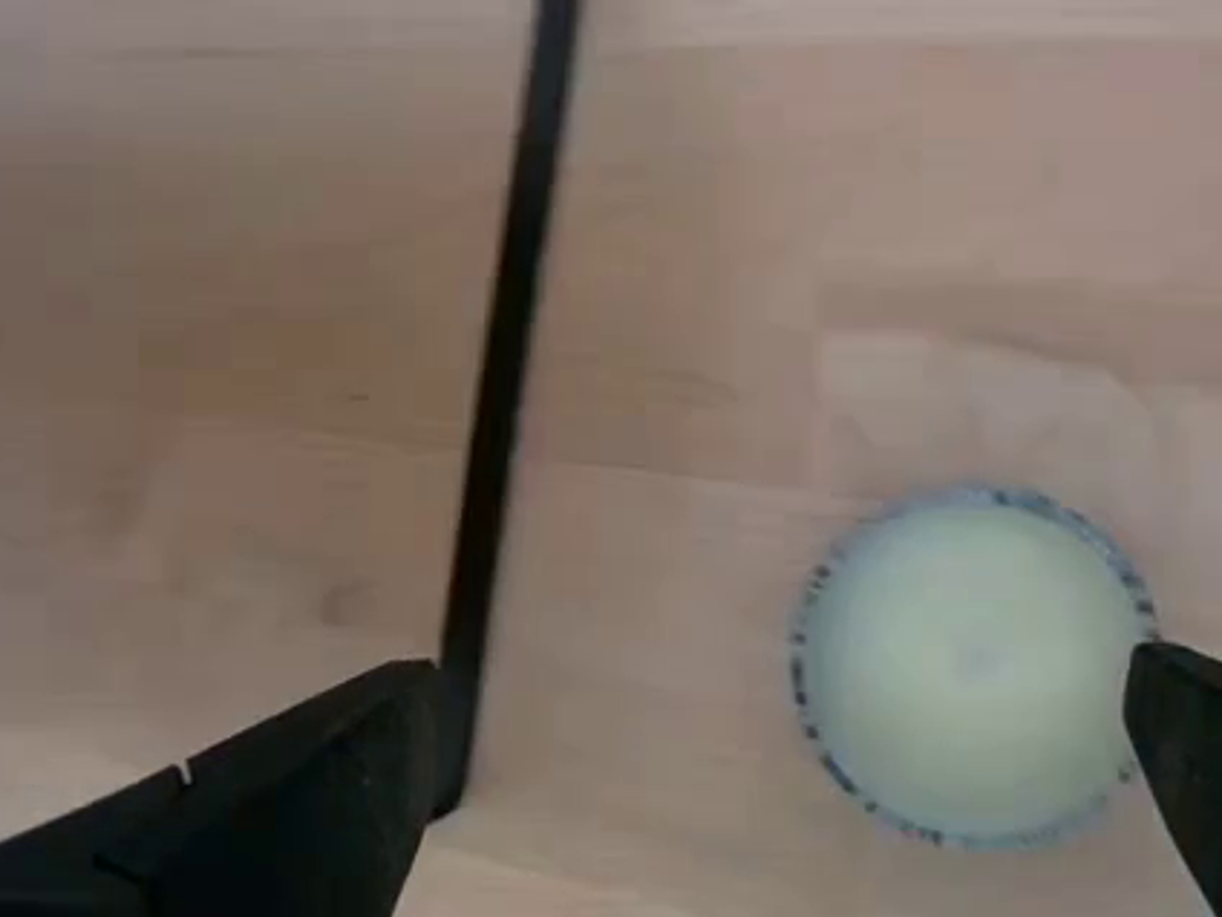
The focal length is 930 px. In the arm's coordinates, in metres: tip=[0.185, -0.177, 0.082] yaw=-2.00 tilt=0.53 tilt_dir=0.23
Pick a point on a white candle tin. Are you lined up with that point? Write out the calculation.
White candle tin: pixel (972, 664)
Going straight down, the gripper lands at: (866, 648)
Gap right in the image: about 0.017 m
Gap up in the image: about -0.002 m
Image right, in the arm's axes = (cos(yaw), sin(yaw)) = (cos(-2.00), sin(-2.00)) = (-0.416, -0.909)
Image up, in the arm's axes = (-sin(yaw), cos(yaw)) = (0.909, -0.416)
Move = gap right * image right + gap up * image up = 0.017 * (-0.416, -0.909) + (-0.002) * (0.909, -0.416) = (-0.009, -0.015) m
Target = tip + move = (0.185, -0.177) + (-0.009, -0.015) = (0.176, -0.192) m
Length of the move = sqrt((-0.009)^2 + (-0.015)^2) = 0.017 m
Lined up (within 0.02 m)? 0.017 < 0.02, so yes
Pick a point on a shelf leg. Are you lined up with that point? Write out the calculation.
Shelf leg: pixel (502, 376)
Going straight down, the gripper lands at: (866, 648)
Gap right in the image: about -0.091 m
Gap up in the image: about 0.060 m
Image right, in the arm's axes = (cos(yaw), sin(yaw)) = (cos(-2.00), sin(-2.00)) = (-0.416, -0.909)
Image up, in the arm's axes = (-sin(yaw), cos(yaw)) = (0.909, -0.416)
Move = gap right * image right + gap up * image up = -0.091 * (-0.416, -0.909) + 0.060 * (0.909, -0.416) = (0.092, 0.058) m
Target = tip + move = (0.185, -0.177) + (0.092, 0.058) = (0.277, -0.119) m
Length of the move = sqrt(0.092^2 + 0.058^2) = 0.109 m
Lined up (within 0.02 m)? 0.109 >= 0.02, so no
